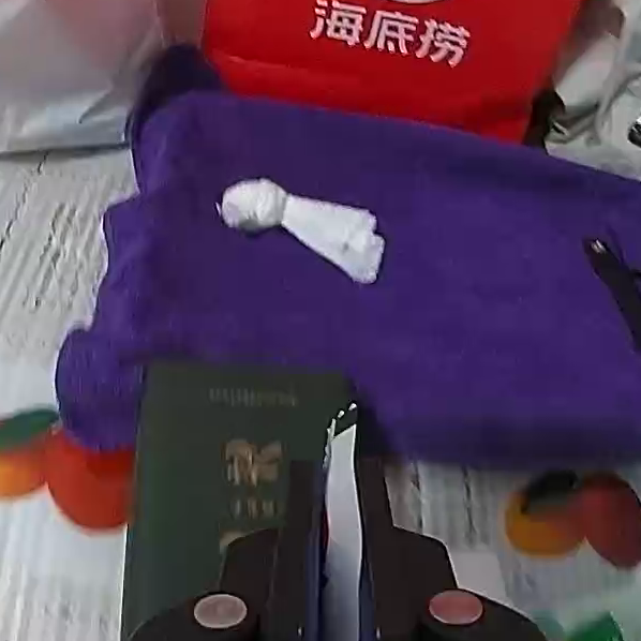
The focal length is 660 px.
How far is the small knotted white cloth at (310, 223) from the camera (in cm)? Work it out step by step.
True span ~ 9.2 cm
Edges: (228, 188), (382, 255)
Span in pixels = sqrt((382 - 228)**2 + (255 - 188)**2) = 168 px
Depth = focal length * true span / span in pixels = 660 * 9.2 / 168 = 36.1 cm
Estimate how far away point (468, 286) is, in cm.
37.3
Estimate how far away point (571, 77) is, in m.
0.430
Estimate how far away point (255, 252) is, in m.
0.347
